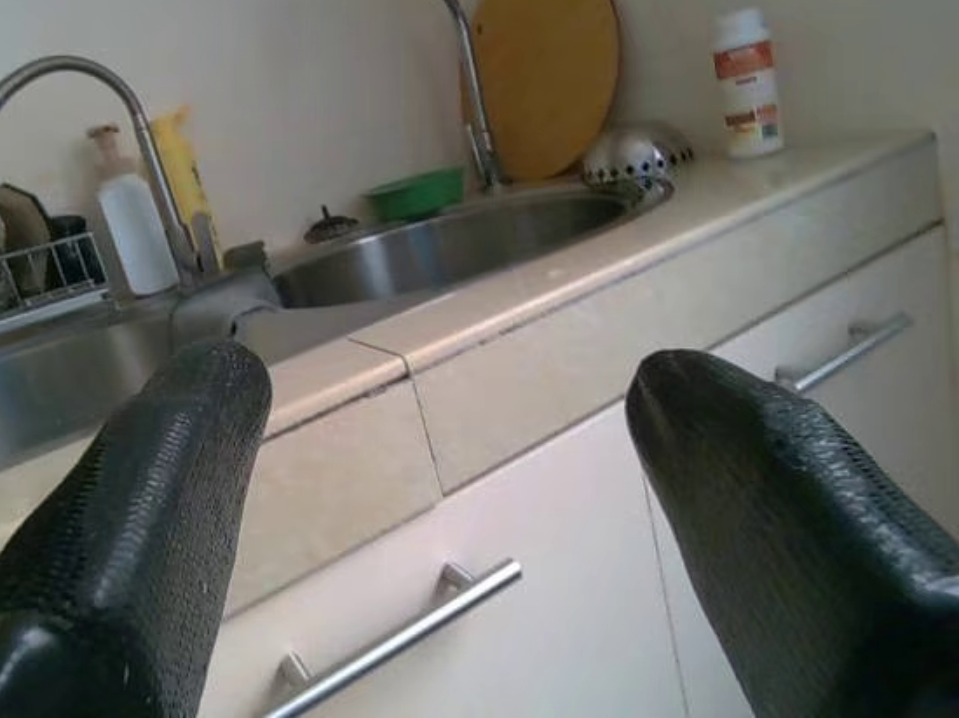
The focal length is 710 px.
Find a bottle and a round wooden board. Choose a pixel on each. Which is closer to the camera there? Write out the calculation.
Bottle: at (743, 46), depth ~ 66.4 cm
Round wooden board: at (546, 20), depth ~ 90.3 cm
Compare the depths: 66.4 < 90.3
Answer: bottle
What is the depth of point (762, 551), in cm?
6.9
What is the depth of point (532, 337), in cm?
41.0
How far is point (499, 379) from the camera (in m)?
0.402
